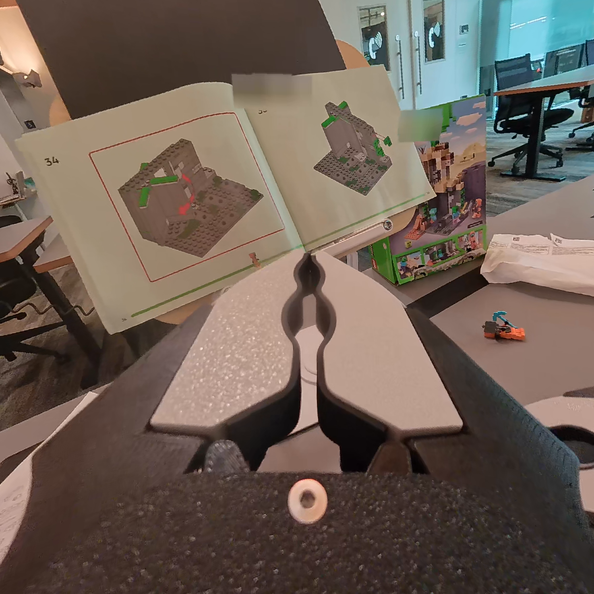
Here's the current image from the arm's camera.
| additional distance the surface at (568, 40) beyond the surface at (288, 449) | 3.83 metres. |
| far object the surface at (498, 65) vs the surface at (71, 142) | The surface at (498, 65). |
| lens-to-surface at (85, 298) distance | 2.69 metres. |
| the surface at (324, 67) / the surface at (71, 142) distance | 0.27 metres. |
